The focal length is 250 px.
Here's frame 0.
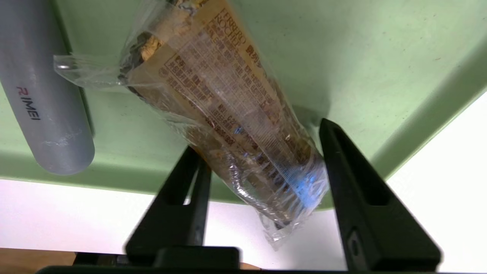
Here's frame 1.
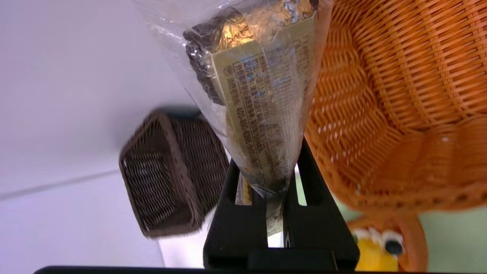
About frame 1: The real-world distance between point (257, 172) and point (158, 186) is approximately 56.1 centimeters.
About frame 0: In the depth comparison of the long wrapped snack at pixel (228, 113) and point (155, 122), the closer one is the long wrapped snack at pixel (228, 113).
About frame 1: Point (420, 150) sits 18.7 centimeters from the camera.
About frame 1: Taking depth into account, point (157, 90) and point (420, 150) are 29.8 centimeters apart.
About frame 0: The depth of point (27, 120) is 9.1 centimeters.
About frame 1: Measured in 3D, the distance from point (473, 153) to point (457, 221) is 8.8 centimeters.
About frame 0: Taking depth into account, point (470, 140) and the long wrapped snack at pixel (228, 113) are 15.0 centimeters apart.
